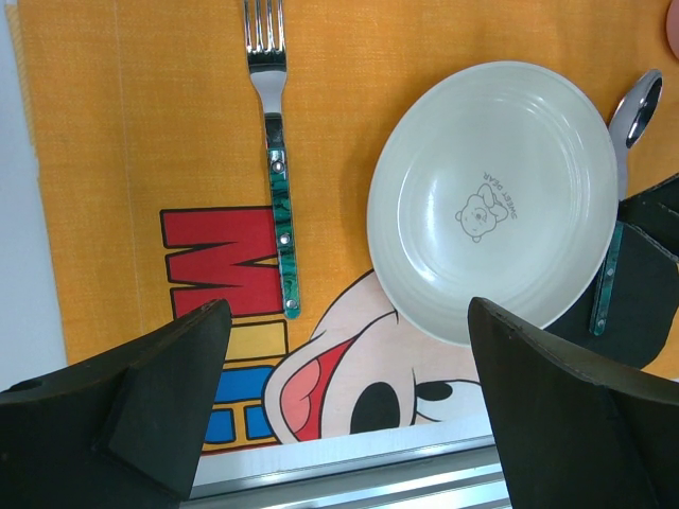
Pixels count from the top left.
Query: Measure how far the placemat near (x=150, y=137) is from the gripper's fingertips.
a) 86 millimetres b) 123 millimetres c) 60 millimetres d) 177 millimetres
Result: d
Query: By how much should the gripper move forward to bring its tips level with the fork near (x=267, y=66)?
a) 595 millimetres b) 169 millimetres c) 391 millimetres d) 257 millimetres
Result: b
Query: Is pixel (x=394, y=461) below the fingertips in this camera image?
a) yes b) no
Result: a
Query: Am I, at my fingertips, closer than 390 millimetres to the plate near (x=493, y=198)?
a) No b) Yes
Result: b
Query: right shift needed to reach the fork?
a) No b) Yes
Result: a
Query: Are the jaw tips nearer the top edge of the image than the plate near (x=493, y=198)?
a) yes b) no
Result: b
